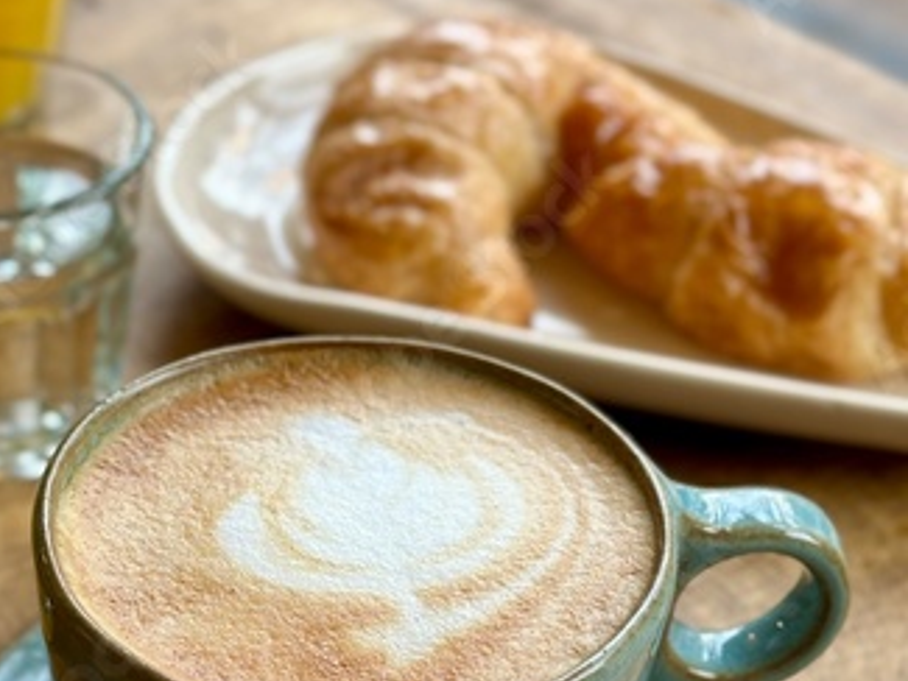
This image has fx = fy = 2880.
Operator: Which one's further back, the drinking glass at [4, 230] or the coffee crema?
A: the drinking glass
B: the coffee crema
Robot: A
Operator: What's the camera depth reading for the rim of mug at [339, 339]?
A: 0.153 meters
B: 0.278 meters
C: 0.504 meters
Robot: C
